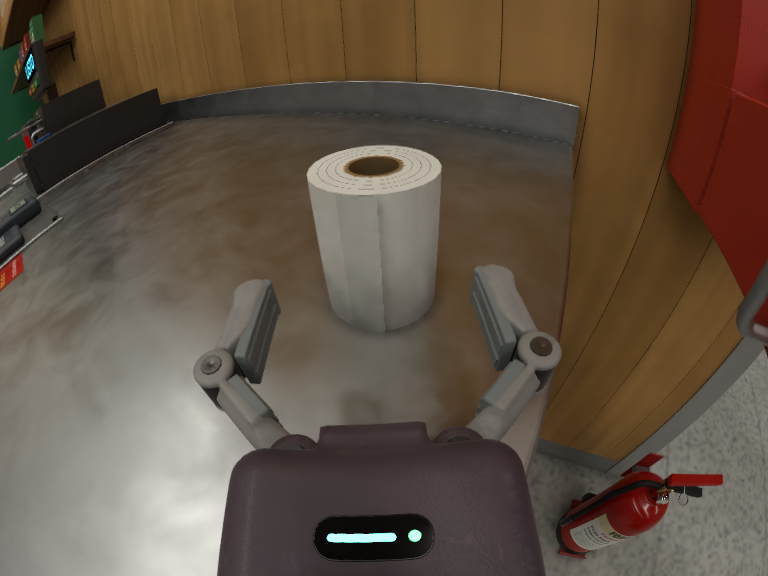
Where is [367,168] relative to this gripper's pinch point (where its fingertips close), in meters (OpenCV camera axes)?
(-0.004, -0.057, 0.038)

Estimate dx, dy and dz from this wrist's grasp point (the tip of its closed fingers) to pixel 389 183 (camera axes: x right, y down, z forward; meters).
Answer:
(0.006, -0.041, 0.011)

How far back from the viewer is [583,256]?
507 millimetres

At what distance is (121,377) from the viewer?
5.93 inches

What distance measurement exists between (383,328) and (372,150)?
3.51 inches

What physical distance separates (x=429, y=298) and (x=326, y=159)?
88 mm

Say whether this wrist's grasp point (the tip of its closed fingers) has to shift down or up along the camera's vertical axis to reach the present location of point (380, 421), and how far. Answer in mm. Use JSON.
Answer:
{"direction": "down", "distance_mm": 55}

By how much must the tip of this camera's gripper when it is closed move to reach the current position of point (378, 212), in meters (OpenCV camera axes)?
(0.002, -0.029, 0.009)

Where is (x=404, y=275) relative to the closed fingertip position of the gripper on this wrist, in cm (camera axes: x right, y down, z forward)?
(1.3, -0.6, 3.3)

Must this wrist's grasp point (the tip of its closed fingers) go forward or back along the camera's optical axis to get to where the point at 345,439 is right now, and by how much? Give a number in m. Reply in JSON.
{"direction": "back", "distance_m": 0.058}

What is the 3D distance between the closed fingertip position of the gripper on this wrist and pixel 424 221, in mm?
41

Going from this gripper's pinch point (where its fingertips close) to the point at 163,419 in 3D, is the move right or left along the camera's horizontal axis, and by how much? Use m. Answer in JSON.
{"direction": "left", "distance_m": 0.102}

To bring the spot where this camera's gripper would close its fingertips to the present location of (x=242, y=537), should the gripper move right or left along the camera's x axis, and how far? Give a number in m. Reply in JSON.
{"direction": "left", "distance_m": 0.020}

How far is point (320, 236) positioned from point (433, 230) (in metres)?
0.051

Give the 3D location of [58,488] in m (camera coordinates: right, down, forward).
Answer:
(-0.164, 0.101, 0.095)

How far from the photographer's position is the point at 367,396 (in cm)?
14.5

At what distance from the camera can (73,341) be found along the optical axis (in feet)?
0.557

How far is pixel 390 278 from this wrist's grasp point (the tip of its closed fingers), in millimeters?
32

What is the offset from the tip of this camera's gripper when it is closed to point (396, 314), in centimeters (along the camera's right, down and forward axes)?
(1.0, 1.3, 4.8)

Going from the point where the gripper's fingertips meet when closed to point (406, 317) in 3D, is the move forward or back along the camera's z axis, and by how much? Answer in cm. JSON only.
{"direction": "forward", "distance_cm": 5.1}
